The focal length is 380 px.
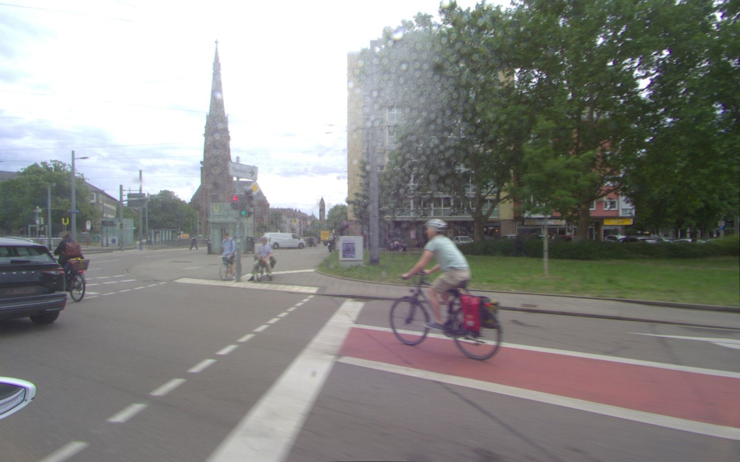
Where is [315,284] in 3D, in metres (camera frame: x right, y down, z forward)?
(-1.91, 1.55, 13.08)

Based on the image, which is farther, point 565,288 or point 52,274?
point 565,288

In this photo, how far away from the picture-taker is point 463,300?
16.5ft

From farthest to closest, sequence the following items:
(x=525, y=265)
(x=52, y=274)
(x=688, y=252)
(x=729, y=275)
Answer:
(x=688, y=252), (x=525, y=265), (x=729, y=275), (x=52, y=274)

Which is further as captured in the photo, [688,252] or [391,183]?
[391,183]

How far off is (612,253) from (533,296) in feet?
60.4

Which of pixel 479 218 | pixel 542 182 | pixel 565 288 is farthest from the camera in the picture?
pixel 479 218

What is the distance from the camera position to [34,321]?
7299 mm

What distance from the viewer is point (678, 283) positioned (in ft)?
45.2

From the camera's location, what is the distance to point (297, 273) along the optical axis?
16233 mm

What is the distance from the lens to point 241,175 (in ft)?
46.1

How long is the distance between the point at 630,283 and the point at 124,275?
20.1m

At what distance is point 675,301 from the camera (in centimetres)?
883

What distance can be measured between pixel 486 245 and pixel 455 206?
8068 millimetres

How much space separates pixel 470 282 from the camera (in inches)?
193

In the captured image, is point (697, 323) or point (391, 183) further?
point (391, 183)

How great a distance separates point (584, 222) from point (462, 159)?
52.6 feet

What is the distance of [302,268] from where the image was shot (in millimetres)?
18165

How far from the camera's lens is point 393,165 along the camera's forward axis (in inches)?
1498

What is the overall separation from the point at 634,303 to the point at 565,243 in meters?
20.0

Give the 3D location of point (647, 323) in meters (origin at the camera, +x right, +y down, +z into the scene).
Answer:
(5.34, 1.59, 7.28)

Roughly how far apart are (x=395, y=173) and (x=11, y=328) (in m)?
32.5

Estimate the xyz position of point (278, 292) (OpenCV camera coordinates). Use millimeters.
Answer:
(-2923, 1661, 12010)
